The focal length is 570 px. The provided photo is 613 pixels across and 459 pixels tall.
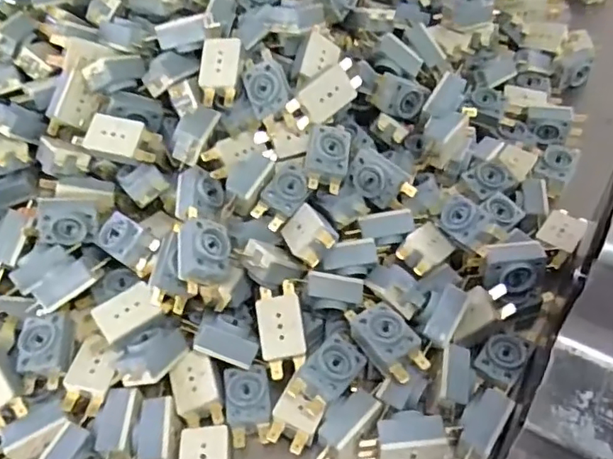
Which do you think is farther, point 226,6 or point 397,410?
point 226,6

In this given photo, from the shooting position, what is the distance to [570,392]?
0.883ft

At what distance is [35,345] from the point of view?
345 mm

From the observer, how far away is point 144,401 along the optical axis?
13.07 inches

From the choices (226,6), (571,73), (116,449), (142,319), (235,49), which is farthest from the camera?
(571,73)

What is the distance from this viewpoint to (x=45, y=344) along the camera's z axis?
13.57 inches

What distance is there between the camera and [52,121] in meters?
0.407

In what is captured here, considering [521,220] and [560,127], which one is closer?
[521,220]

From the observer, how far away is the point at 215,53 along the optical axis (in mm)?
401

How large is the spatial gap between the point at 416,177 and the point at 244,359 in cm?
17.8

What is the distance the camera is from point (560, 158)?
46.5 cm

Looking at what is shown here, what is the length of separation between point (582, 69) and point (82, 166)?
457 mm

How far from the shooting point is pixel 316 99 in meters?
0.395

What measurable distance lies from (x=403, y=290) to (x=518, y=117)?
0.794ft

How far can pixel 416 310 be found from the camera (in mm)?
348

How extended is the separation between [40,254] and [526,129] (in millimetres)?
399

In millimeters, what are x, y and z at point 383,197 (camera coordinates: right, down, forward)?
(53, -22, 395)

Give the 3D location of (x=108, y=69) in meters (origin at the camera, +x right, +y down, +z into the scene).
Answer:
(-0.139, -0.113, 0.400)

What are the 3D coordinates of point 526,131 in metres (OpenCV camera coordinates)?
(0.191, -0.085, 0.493)

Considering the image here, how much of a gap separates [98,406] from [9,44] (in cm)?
28.7

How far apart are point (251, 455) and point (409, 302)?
135 millimetres

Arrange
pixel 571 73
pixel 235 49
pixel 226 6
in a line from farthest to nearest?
pixel 571 73
pixel 226 6
pixel 235 49

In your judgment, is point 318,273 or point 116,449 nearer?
point 116,449
